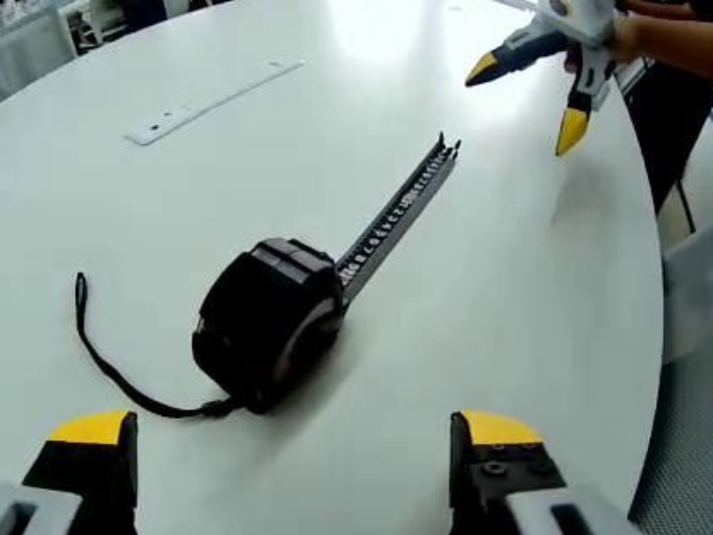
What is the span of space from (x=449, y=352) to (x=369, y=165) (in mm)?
203

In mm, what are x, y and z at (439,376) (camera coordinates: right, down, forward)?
(55, 70, 224)

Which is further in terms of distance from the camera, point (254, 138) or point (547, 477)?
point (254, 138)

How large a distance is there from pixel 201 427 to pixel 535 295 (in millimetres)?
260

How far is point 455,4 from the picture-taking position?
1118mm

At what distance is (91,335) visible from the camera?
209 millimetres

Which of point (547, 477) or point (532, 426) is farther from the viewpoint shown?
point (532, 426)

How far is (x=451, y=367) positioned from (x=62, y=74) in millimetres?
955

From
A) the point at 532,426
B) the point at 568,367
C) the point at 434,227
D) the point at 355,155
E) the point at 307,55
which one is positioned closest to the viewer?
the point at 532,426

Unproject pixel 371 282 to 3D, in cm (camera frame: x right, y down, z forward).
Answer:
(1.1, 1.1, 26.5)

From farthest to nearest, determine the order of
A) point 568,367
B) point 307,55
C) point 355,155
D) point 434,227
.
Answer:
point 307,55, point 355,155, point 434,227, point 568,367

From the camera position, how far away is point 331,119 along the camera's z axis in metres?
0.41

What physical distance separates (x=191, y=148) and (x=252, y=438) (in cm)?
30.8

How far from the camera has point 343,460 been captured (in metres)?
0.19

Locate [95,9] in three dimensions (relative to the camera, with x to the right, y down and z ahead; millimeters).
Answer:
(-2149, -2225, 1904)

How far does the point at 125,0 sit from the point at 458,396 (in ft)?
11.05

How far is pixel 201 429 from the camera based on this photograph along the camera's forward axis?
186 millimetres

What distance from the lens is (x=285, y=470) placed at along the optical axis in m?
0.18

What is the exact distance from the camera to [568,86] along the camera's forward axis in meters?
0.62

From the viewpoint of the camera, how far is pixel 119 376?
0.19m

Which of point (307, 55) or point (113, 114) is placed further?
point (307, 55)

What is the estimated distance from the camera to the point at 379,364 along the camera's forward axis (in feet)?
0.74

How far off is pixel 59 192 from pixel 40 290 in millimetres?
142
